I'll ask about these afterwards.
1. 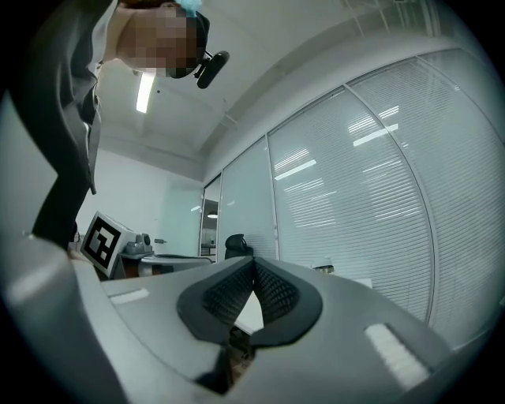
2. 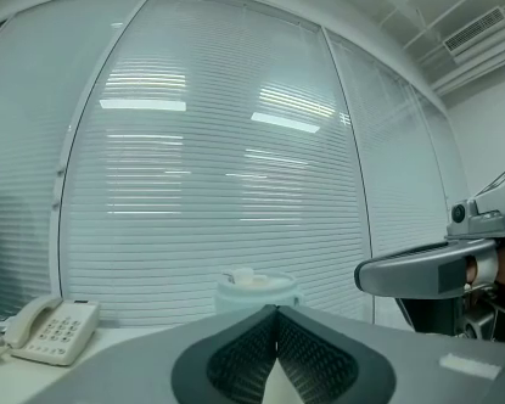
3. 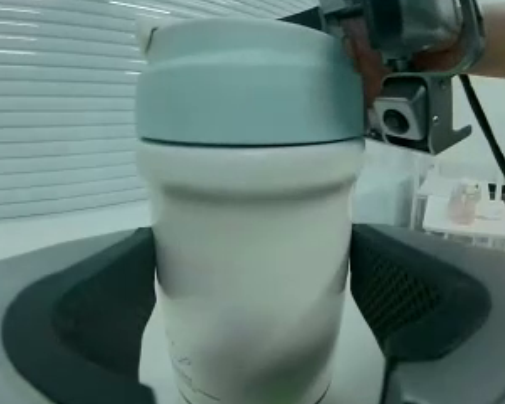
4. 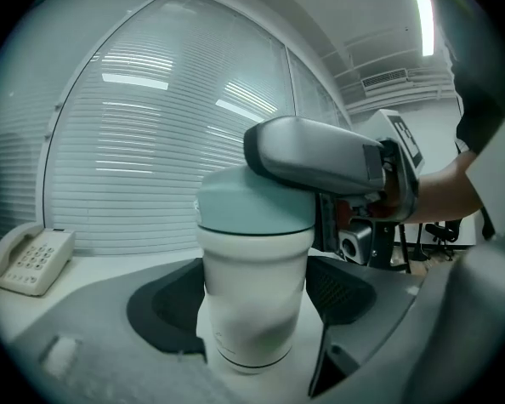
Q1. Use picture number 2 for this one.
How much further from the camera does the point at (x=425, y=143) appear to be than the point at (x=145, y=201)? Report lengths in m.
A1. 0.61

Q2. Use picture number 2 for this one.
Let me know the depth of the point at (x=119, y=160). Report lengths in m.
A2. 0.49

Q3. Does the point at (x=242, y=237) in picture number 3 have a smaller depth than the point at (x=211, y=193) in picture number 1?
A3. yes

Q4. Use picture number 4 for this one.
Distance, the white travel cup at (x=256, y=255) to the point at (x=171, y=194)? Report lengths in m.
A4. 0.41

